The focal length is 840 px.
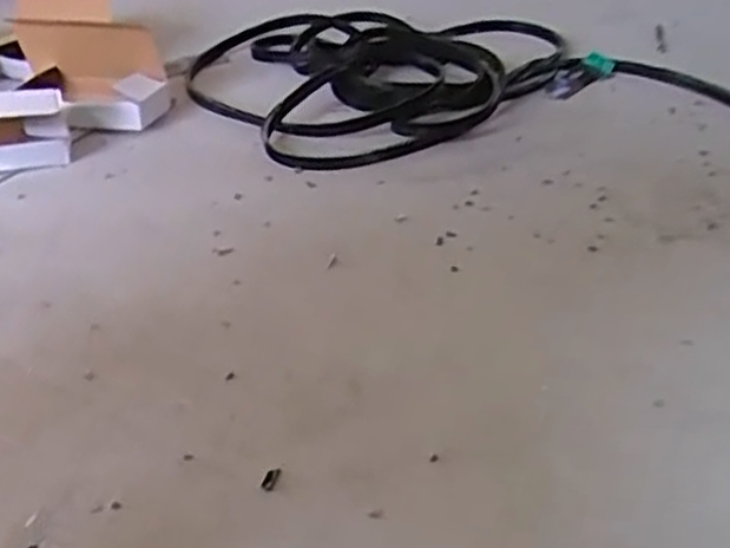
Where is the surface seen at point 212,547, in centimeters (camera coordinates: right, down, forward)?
(-10.6, 19.0, 57.0)

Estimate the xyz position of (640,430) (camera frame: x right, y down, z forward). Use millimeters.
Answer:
(217, 123, 670)

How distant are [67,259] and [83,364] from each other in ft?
0.70

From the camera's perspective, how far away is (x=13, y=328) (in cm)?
77.5

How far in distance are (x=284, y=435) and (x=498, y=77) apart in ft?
2.51

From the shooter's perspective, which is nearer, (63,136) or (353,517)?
(353,517)

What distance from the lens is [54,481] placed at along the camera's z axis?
610mm

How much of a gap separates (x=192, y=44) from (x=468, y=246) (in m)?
1.12

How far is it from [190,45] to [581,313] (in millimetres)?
1280

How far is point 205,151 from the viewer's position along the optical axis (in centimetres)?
112.0

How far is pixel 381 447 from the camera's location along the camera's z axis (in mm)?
638

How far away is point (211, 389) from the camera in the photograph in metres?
0.71

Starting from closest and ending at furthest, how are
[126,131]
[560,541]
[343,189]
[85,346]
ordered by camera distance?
[560,541] < [85,346] < [343,189] < [126,131]

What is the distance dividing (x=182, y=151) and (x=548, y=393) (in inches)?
24.97

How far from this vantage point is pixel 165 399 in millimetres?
691

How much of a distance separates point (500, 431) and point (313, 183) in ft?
1.59

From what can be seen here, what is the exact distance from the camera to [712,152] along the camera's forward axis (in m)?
1.09

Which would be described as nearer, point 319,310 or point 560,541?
point 560,541

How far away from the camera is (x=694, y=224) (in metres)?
0.94

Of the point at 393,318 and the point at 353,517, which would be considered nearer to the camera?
the point at 353,517

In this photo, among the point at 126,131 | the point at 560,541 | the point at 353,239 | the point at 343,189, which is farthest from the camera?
the point at 126,131

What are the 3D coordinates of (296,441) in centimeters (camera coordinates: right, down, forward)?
(-5.3, 12.9, 64.3)

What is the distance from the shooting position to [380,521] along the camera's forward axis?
1.931 feet
